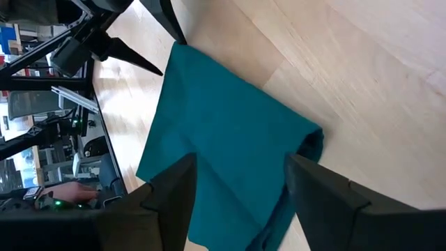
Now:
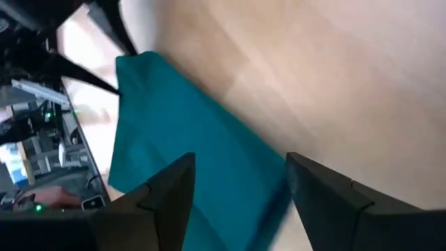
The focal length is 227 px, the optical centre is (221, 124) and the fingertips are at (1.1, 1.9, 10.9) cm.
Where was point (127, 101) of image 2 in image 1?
[168, 94]
